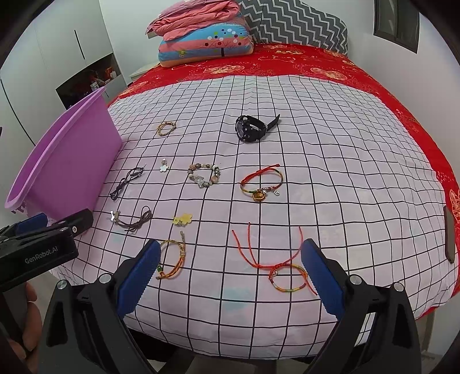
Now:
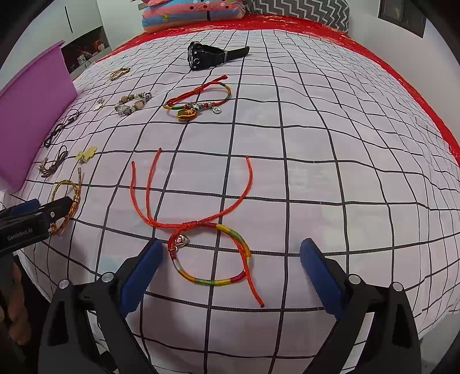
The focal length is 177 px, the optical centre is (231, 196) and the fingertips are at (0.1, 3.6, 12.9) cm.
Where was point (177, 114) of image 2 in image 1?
[252, 195]
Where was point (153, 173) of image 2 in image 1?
[249, 238]
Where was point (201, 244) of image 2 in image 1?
[283, 273]
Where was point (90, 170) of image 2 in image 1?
[192, 233]
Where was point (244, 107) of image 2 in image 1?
[292, 190]
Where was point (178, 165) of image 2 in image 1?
[263, 233]
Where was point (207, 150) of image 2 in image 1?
[277, 223]
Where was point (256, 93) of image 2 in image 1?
[297, 176]
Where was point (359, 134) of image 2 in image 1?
[358, 199]
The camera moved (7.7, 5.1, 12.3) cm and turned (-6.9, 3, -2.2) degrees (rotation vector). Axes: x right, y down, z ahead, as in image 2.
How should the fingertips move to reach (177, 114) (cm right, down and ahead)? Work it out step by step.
Match in image 1: (252, 195)
Lens distortion: too large to triangulate
Estimated depth ≈ 16.2 cm
Right of the camera ≈ -5.5 cm
Down from the camera ≈ -8.4 cm
From the fingertips = (right, down, depth) - fingertips = (-5.5, -8.4, 16.2) - (0.1, 3.6, 12.9) = (-5.6, -12.0, 3.3) cm
Would closing now pinch that exact spot? no
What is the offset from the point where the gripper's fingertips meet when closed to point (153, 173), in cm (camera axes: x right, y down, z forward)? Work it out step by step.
Match in image 1: (249, 238)
Lens distortion: too large to triangulate
Estimated depth ≈ 13.6 cm
Right of the camera ≈ -6.4 cm
Down from the camera ≈ -1.9 cm
From the fingertips = (right, down, depth) - fingertips = (-6.4, -1.9, 13.6) - (0.1, 3.6, 12.9) = (-6.5, -5.5, 0.7) cm
Would closing now pinch that exact spot? no
